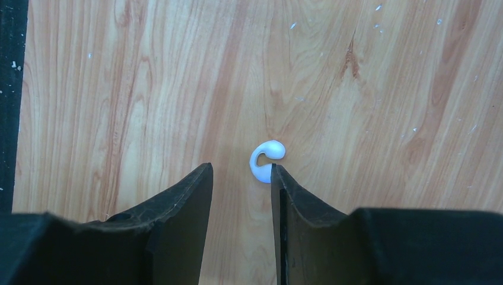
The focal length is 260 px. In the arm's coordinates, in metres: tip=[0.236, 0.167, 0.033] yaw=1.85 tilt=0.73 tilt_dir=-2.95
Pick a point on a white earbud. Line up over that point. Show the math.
White earbud: at (273, 148)
Going straight down, the gripper lands at: (238, 162)
Gap right in the image ≈ 0.023 m
Gap up in the image ≈ 0.009 m
Image right, in the arm's axes = (cos(yaw), sin(yaw)) = (cos(1.85), sin(1.85)) = (-0.276, 0.961)
Image up, in the arm's axes = (-sin(yaw), cos(yaw)) = (-0.961, -0.276)
Move = gap right × image right + gap up × image up = 0.023 × (-0.276, 0.961) + 0.009 × (-0.961, -0.276) = (-0.015, 0.020) m
New position = tip + move = (0.236, 0.167) + (-0.015, 0.020) = (0.221, 0.187) m
Length of the move = √((-0.015)² + 0.020²) = 0.025 m
Lined up already (within 0.02 m)? 0.025 ≥ 0.02, so no
